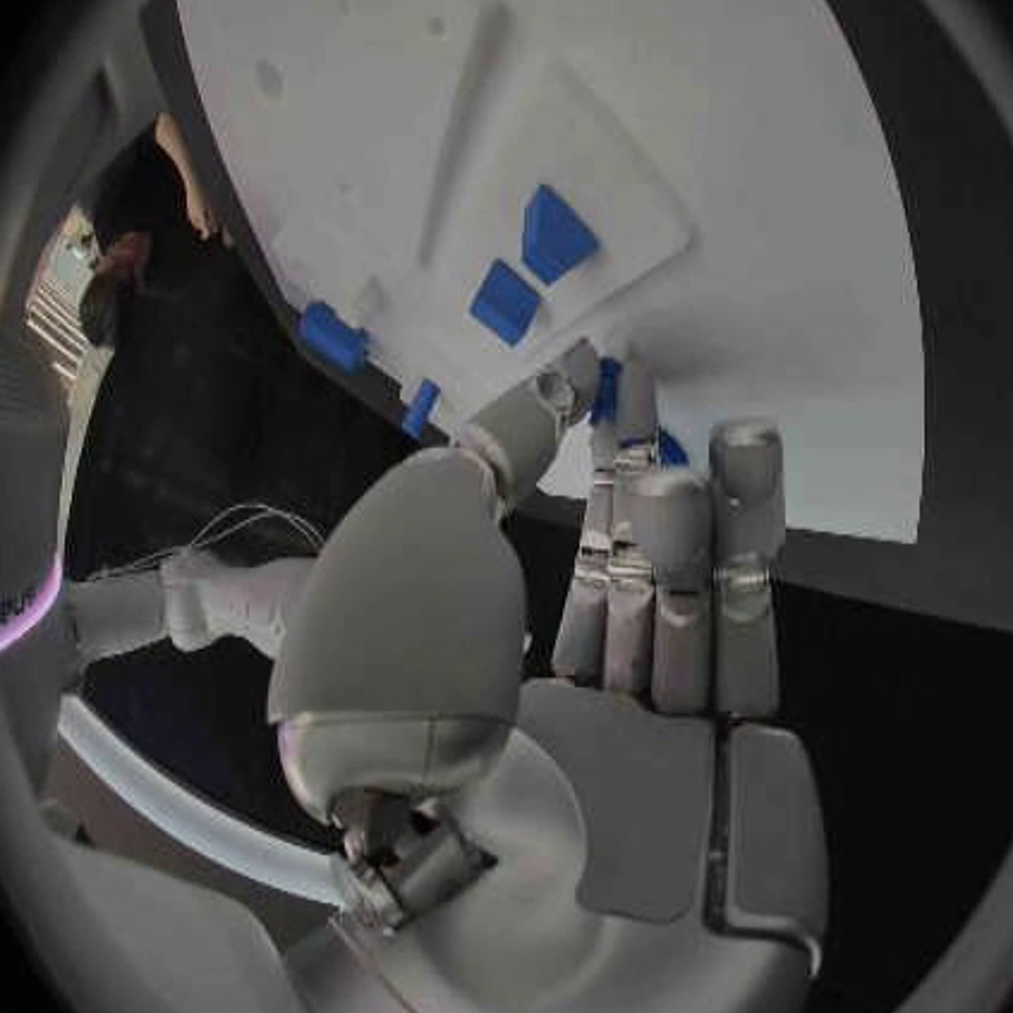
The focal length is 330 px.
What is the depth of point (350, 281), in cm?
17.2
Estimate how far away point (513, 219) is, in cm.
8.8
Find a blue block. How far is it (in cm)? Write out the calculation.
Pixel: (554, 243)
Edges: (525, 212), (577, 265)
Size in pixels = sqrt((577 - 525)^2 + (265 - 212)^2) = 74 px
True size ≈ 1.8 cm
Distance from the camera = focal length * true size / size in pixels = 330 * 1.8 / 74 = 8.0 cm
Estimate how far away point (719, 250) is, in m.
0.073
